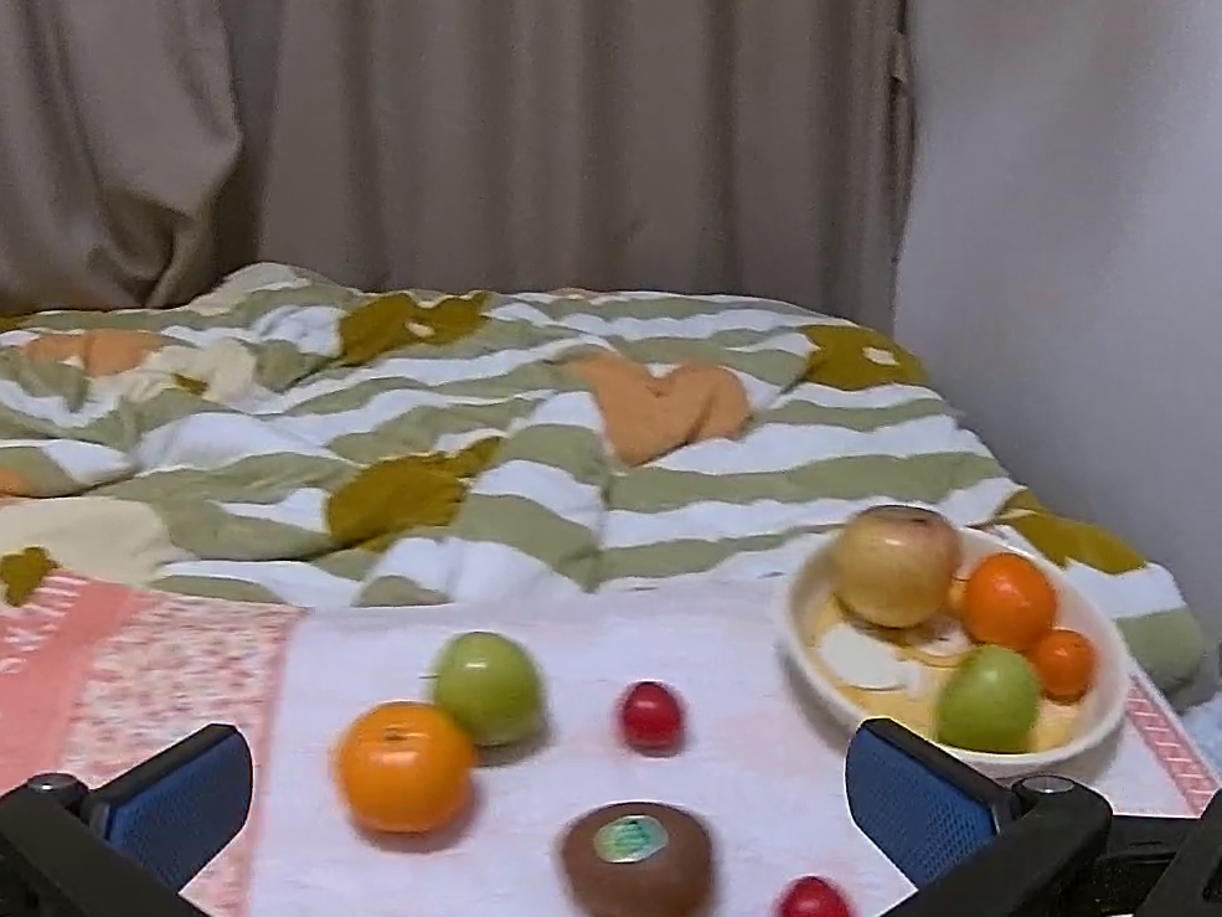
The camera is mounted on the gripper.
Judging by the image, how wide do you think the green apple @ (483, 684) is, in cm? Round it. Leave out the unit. 5
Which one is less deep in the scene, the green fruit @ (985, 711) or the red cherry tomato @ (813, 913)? red cherry tomato
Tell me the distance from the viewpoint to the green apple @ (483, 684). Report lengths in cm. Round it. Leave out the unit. 41
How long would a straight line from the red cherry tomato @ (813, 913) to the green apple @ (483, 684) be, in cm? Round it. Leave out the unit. 17
